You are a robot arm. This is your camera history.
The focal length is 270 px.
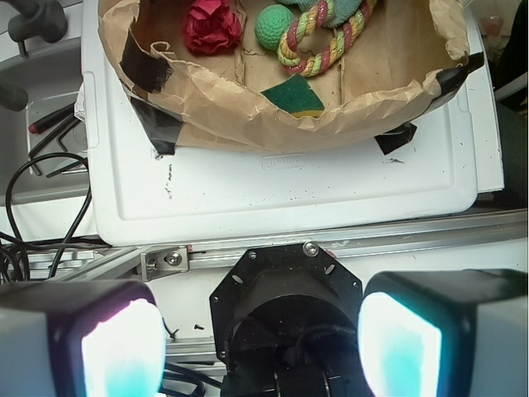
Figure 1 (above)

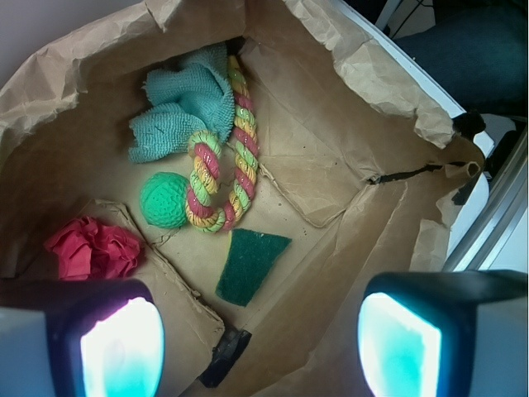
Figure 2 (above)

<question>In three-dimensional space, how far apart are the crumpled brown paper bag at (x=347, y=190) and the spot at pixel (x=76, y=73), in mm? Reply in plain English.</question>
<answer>Somewhere around 204 mm.</answer>
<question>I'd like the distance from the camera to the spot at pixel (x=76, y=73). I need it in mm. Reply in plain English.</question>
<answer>Maybe 127 mm.</answer>
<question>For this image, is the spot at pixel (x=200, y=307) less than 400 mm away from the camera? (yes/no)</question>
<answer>Yes</answer>
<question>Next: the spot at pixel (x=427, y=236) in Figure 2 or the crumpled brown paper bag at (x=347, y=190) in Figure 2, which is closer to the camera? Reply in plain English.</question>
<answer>Should be the spot at pixel (x=427, y=236) in Figure 2.</answer>
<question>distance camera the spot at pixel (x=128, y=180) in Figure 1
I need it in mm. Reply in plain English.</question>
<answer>Close to 307 mm.</answer>
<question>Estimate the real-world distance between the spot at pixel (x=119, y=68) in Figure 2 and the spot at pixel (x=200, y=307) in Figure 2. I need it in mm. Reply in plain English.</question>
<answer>They're about 179 mm apart.</answer>
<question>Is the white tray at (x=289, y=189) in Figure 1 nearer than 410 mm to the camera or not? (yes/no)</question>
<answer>Yes</answer>
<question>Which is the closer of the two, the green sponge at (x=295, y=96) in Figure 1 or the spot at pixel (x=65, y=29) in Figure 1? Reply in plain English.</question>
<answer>Looks like the green sponge at (x=295, y=96) in Figure 1.</answer>
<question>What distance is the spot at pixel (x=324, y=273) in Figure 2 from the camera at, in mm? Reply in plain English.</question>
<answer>Somewhere near 213 mm.</answer>
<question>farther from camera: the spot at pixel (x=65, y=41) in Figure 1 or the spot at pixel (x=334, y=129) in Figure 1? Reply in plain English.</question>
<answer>The spot at pixel (x=65, y=41) in Figure 1 is the more distant one.</answer>
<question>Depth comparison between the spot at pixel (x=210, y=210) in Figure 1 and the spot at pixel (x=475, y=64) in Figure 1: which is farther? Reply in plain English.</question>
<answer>The more distant is the spot at pixel (x=210, y=210) in Figure 1.</answer>
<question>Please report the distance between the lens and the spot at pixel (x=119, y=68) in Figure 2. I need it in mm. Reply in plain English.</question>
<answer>The camera is 163 mm from the spot at pixel (x=119, y=68) in Figure 2.</answer>
